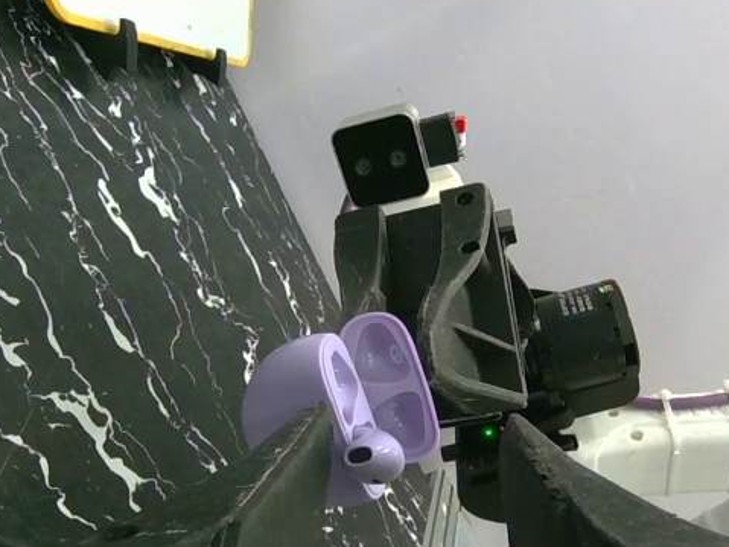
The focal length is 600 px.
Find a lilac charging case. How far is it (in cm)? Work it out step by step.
Location: (364, 371)
Opposite edges: (309, 336), (370, 500)
Apparent size = √((370 − 309)² + (500 − 336)²) = 175 px
True size ≈ 4.7 cm
Distance from the camera = focal length × true size ÷ apparent size = 600 × 4.7 ÷ 175 = 16.1 cm
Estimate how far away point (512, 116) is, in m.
0.63
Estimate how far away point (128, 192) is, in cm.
38.5
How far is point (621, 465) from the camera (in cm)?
35.9
